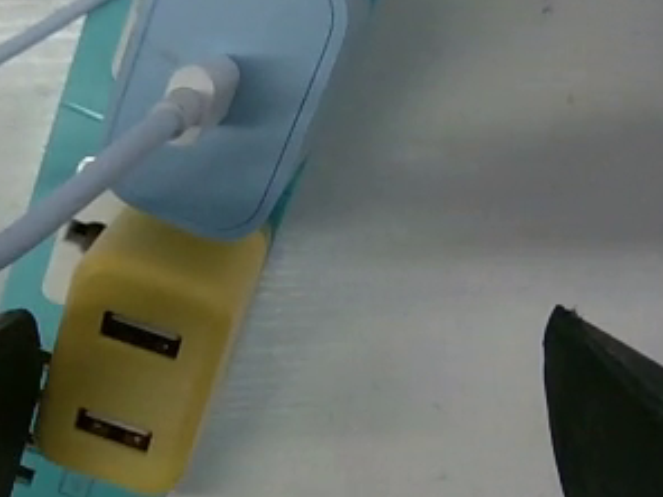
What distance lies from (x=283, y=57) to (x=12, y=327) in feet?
0.198

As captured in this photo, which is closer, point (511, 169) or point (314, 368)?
point (511, 169)

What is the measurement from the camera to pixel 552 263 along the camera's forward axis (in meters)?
0.205

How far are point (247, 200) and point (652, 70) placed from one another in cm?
10.0

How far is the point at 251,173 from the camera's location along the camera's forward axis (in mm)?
136

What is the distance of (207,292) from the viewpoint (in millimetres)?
139

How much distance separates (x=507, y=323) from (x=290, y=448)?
65 mm

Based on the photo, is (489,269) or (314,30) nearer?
(314,30)

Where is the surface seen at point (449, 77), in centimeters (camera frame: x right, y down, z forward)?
(2.5, -3.7, 19.0)

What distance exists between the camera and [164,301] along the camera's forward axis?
0.139m

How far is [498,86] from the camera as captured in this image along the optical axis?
19.0cm

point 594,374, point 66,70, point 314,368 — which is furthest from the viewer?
point 314,368

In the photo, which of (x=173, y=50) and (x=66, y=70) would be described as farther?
(x=66, y=70)

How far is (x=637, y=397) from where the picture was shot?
106mm

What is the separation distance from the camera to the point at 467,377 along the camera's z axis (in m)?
0.218

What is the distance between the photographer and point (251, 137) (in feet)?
0.439

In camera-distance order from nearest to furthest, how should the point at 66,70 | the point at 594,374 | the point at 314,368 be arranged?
the point at 594,374 < the point at 66,70 < the point at 314,368

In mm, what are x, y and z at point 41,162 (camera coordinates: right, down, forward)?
(-67, -20, 203)

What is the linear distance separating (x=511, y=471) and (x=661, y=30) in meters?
0.114

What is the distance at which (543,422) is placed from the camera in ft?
0.728

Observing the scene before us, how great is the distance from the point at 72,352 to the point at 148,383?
1.3 centimetres

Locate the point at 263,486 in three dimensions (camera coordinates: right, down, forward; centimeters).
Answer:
(-1.8, 6.3, 23.4)

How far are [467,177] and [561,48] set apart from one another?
34 mm
